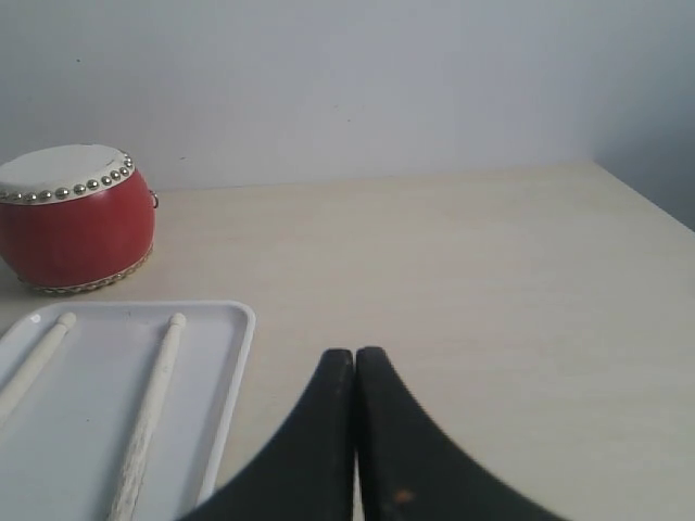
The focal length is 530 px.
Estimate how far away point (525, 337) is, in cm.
41.8
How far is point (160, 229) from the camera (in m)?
0.59
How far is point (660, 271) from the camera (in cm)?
49.0
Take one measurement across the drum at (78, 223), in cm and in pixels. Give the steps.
Real size ≈ 13.8 cm
Edges: (78, 145), (78, 291)
Size in the image = 291 - 145 = 146 px
